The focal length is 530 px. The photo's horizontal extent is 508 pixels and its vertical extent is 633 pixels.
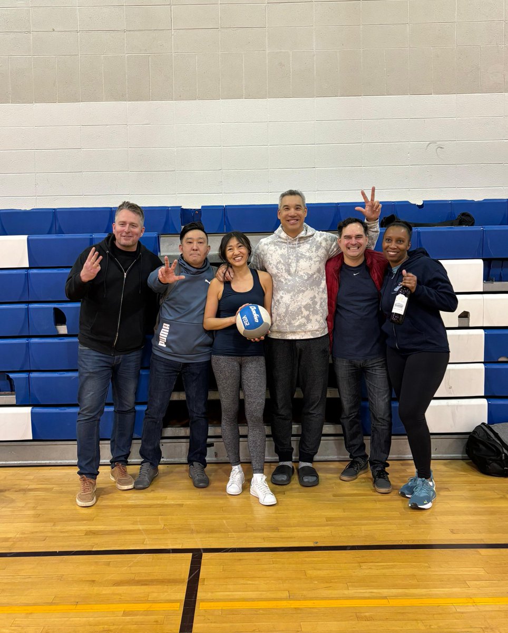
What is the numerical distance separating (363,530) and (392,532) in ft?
0.44

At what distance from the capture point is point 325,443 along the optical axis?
137 inches

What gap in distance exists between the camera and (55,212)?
400cm

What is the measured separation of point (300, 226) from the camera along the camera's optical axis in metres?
3.02

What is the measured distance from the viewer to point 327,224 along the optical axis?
13.4 ft

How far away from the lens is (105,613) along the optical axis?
200 cm

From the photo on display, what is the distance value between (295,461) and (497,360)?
4.90ft

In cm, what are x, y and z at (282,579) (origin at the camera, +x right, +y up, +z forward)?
(12, -109, 219)

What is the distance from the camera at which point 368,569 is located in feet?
7.36

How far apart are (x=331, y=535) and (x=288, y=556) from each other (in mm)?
279

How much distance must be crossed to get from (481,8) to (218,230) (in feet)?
9.40

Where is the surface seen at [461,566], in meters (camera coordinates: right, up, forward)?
(0.88, -1.07, 2.25)

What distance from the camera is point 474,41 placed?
14.5 ft

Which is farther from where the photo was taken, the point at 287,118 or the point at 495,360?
the point at 287,118

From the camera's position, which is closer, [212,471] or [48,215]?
[212,471]

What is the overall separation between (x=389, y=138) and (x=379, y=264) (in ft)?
6.43

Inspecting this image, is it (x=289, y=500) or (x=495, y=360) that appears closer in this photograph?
(x=289, y=500)

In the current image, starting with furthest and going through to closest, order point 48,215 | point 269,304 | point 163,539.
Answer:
1. point 48,215
2. point 269,304
3. point 163,539

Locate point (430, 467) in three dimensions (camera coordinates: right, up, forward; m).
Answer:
(1.02, -0.87, 3.05)

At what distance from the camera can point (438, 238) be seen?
3.49m

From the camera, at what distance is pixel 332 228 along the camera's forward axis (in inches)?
161

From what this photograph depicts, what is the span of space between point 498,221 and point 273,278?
7.20 ft

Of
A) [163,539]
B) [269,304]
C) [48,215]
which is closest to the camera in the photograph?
[163,539]
